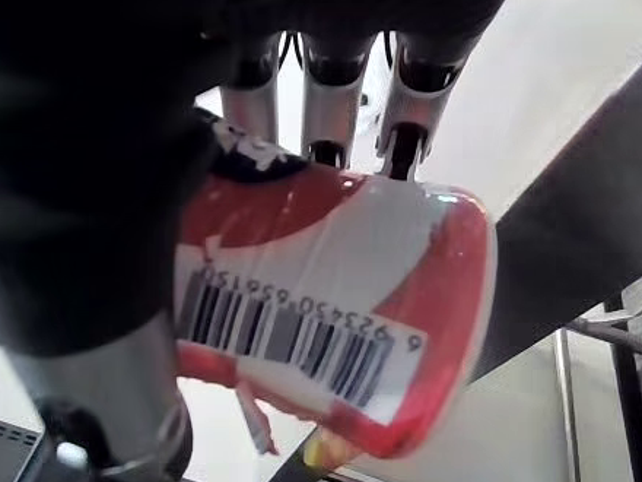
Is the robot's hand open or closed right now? Closed around an item
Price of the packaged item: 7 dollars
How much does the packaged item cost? The packaged item costs 7 dollars.
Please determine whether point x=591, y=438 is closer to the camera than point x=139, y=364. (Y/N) N
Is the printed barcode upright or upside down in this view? The barcode's digits appear upside down and tilted.
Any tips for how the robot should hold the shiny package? Grip it gently to avoid crushing it
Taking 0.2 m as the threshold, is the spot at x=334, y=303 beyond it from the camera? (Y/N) N
